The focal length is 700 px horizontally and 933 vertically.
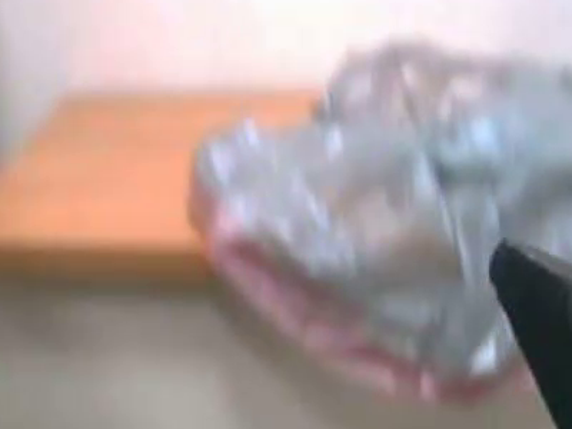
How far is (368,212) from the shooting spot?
34.7 cm

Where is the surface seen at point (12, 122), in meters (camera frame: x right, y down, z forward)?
(-0.283, -0.073, 0.684)

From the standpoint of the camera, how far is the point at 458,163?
37.8 centimetres

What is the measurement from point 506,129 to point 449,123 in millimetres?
29

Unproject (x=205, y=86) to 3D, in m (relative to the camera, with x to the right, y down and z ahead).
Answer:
(-0.082, -0.095, 0.690)

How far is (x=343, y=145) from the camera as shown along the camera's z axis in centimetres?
38.8

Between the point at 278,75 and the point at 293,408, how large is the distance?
1.143 feet

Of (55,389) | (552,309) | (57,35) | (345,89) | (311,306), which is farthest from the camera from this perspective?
(57,35)

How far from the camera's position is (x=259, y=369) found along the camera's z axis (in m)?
0.391

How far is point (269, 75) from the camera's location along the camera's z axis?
693 mm

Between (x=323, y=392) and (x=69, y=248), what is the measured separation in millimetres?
153

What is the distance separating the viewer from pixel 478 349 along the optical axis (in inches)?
13.25

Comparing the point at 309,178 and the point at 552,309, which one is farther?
the point at 309,178

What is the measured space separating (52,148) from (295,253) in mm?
263

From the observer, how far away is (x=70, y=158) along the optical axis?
0.484 m

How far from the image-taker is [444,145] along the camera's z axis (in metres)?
0.390

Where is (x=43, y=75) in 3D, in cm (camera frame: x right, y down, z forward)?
(-24.5, -10.7, 67.5)

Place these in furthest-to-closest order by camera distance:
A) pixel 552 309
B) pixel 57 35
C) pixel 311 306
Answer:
pixel 57 35 > pixel 311 306 > pixel 552 309

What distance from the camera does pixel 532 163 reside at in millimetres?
375

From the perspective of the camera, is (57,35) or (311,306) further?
(57,35)

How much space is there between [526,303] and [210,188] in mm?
252

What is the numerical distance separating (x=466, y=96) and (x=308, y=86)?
26.4cm

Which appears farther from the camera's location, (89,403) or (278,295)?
(89,403)
